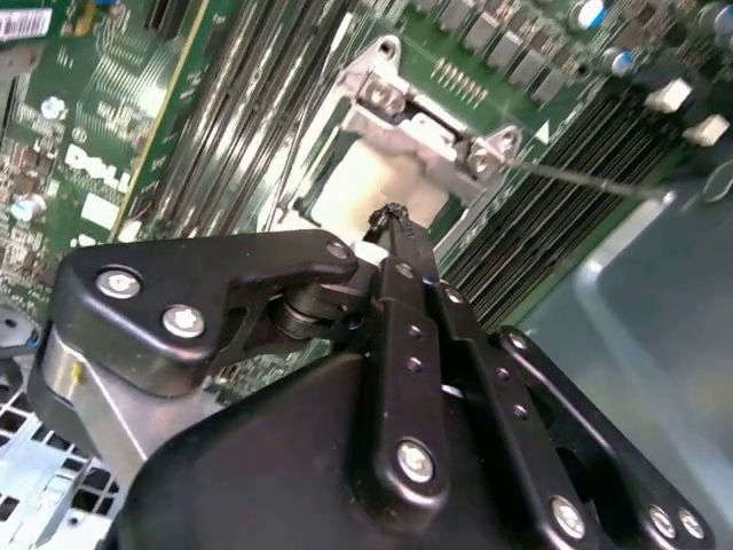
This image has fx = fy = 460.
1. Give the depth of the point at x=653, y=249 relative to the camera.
0.177 meters
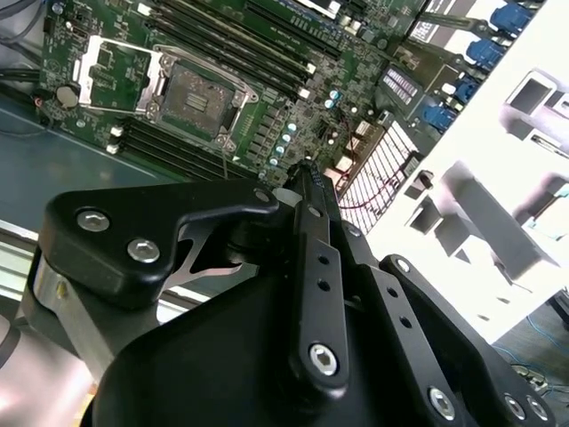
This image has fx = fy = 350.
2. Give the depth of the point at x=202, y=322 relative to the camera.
0.069 meters
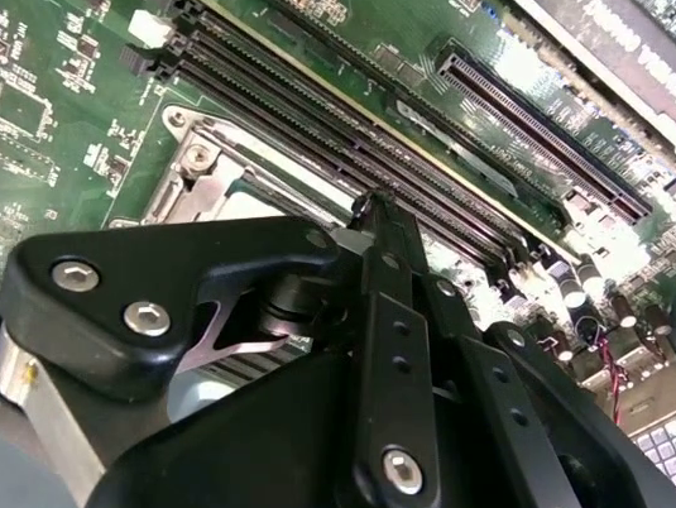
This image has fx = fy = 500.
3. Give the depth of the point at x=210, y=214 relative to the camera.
0.184 meters
